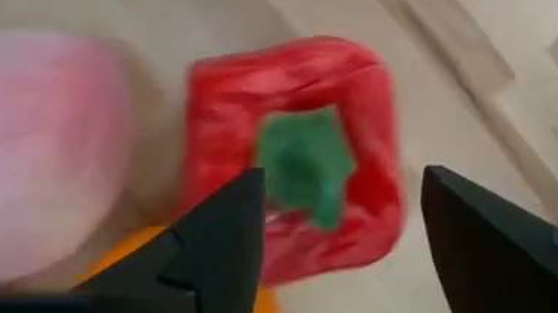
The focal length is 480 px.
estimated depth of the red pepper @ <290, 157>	0.16 m
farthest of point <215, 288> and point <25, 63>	Point <25, 63>
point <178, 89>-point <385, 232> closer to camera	Point <385, 232>
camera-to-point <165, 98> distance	0.19 m
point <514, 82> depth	0.20 m
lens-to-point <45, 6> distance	0.19 m
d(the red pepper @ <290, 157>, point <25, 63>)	0.11 m
